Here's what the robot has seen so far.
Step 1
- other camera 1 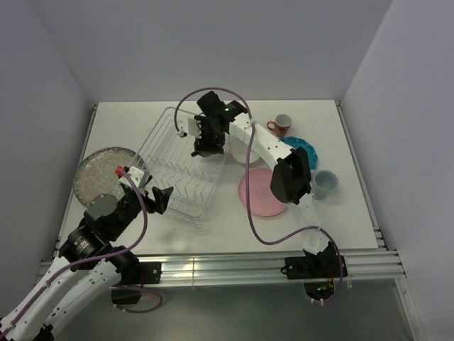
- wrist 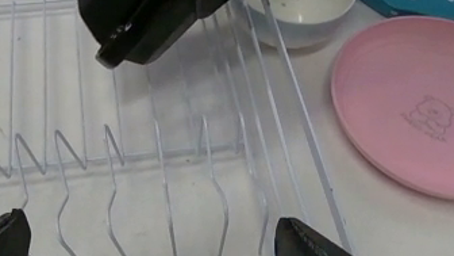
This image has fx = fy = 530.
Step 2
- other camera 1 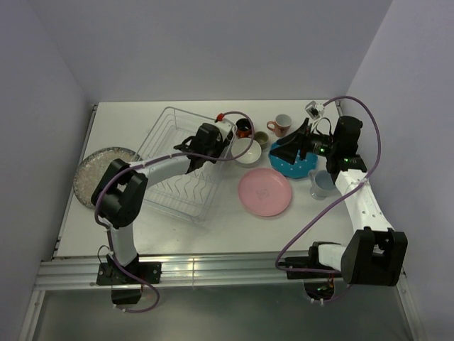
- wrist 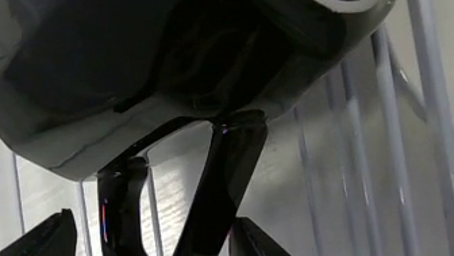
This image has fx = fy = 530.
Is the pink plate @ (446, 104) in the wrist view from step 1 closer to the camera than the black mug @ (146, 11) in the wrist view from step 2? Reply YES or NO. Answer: NO
